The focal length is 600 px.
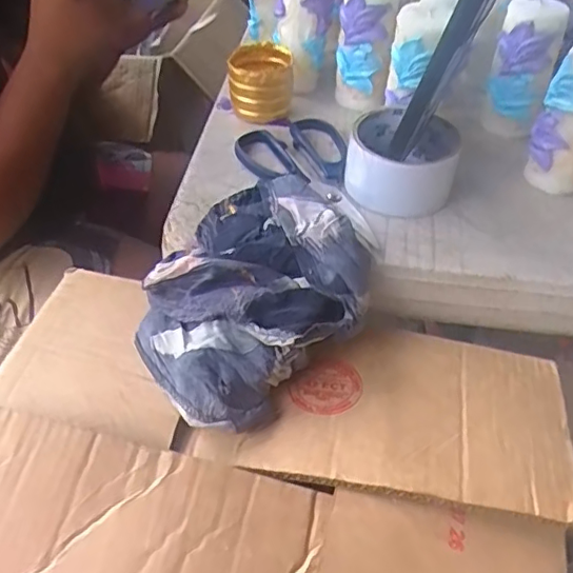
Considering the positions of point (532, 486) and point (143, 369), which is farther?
point (143, 369)

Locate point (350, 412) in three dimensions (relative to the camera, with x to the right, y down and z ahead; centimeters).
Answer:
(4.0, 7.9, 37.8)

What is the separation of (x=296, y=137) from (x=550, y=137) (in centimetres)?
20.4

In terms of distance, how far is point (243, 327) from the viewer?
36.5 cm

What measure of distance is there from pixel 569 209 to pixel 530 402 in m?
0.176

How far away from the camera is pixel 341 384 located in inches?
15.48

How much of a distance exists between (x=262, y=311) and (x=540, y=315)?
0.203 metres

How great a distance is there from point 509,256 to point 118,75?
2.215 feet

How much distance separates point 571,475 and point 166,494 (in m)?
0.230

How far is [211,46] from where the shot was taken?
1014mm

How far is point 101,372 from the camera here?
1.306 feet

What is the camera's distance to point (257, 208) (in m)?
0.425

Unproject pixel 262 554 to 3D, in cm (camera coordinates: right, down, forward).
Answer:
(-1.3, 14.2, 32.0)

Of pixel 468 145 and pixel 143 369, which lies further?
pixel 468 145

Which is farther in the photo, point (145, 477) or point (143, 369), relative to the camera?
point (143, 369)

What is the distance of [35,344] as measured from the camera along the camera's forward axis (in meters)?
0.418

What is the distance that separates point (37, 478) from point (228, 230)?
19.8cm

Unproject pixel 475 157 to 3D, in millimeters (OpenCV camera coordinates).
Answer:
(163, -111, 520)

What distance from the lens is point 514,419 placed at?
0.378 meters

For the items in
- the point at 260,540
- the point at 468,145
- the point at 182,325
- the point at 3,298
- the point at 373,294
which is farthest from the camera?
the point at 3,298

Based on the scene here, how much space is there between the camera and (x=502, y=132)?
1.829 feet

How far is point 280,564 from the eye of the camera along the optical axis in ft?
1.044

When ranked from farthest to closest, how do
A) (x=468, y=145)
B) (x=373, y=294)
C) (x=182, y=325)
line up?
1. (x=468, y=145)
2. (x=373, y=294)
3. (x=182, y=325)
